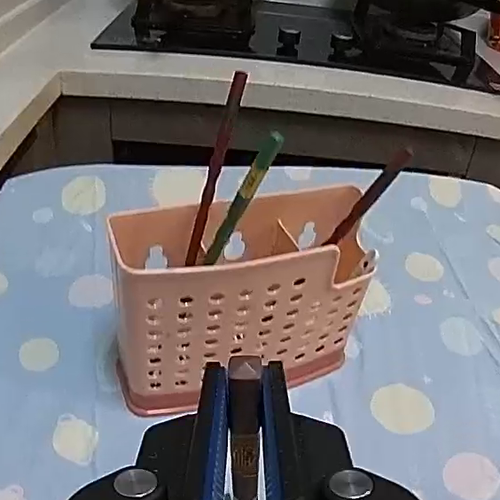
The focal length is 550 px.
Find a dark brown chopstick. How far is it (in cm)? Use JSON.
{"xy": [402, 157], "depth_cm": 31.5}
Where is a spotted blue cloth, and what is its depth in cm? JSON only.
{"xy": [486, 386], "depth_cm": 43.5}
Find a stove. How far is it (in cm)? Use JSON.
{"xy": [214, 17], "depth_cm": 99.1}
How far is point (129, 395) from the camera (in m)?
0.390
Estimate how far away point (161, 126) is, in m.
0.829
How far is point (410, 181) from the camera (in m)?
0.673
